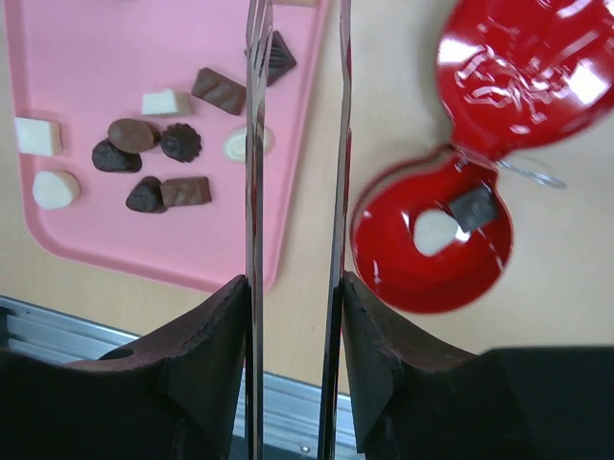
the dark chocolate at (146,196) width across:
2.4 cm
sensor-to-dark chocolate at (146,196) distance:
28.6 cm
